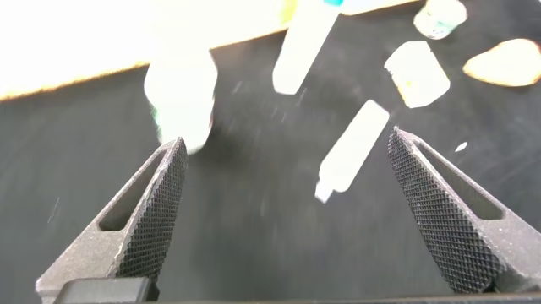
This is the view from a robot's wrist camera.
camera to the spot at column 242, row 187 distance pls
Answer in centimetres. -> Approximately 28.4 cm
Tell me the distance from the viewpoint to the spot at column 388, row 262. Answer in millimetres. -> Approximately 283 mm
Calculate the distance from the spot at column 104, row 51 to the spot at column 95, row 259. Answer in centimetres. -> Approximately 28.2 cm
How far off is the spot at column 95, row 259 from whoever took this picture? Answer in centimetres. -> Approximately 6.7 cm
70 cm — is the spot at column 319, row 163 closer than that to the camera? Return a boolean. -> True
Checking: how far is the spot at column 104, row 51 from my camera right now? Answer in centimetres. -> Approximately 28.3 cm
